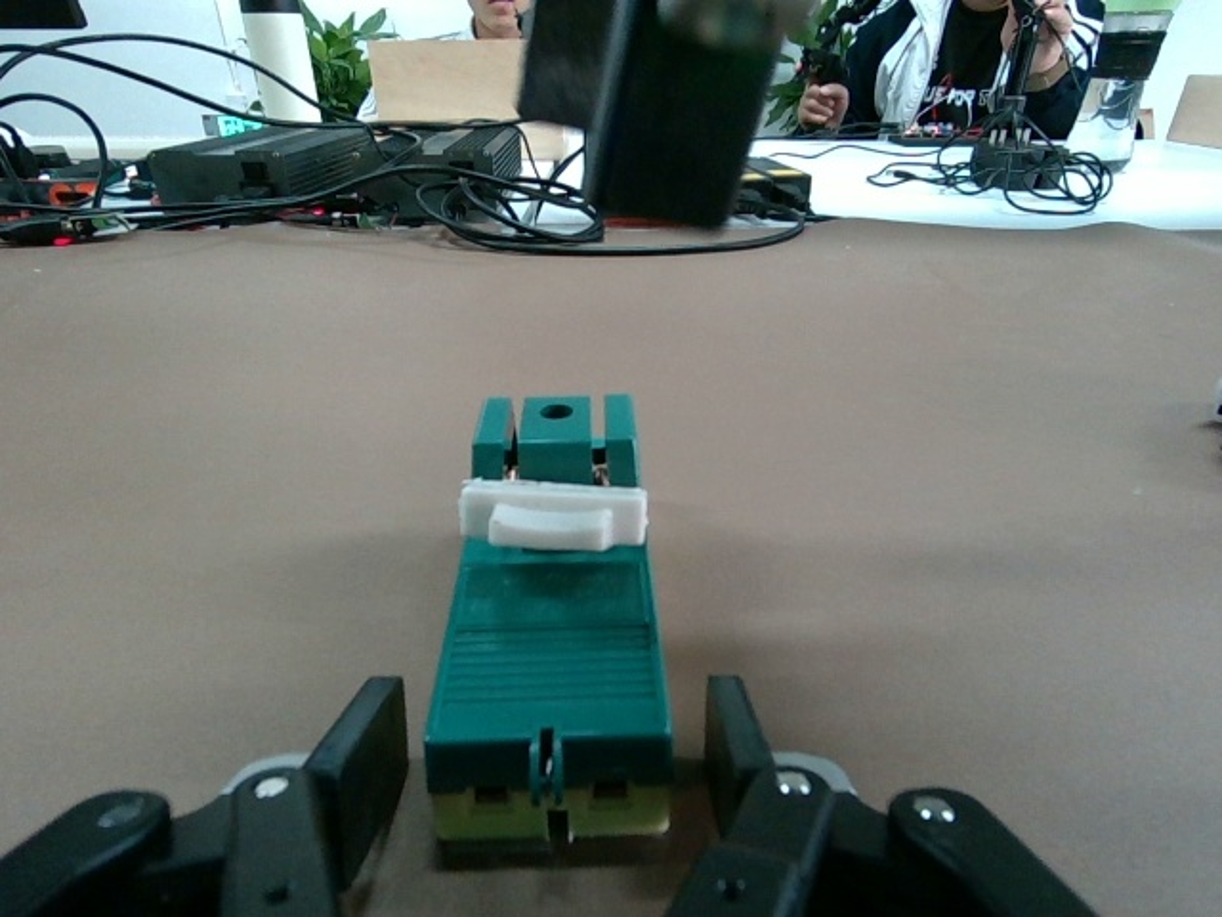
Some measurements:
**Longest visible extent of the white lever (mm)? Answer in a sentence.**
I'd guess 38 mm.

